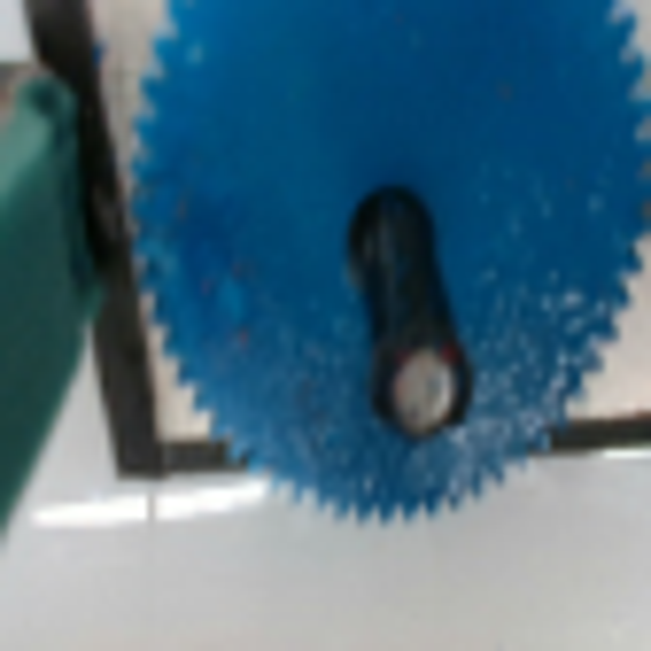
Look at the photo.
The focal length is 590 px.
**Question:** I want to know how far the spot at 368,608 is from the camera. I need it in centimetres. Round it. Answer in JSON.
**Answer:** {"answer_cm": 40}

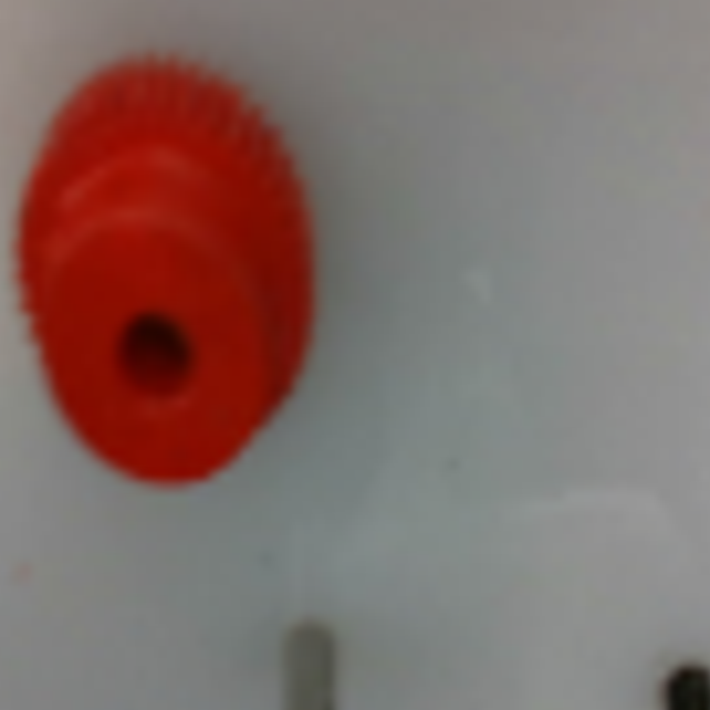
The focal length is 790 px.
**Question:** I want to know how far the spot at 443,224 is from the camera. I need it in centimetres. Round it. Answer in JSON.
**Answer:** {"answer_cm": 26}

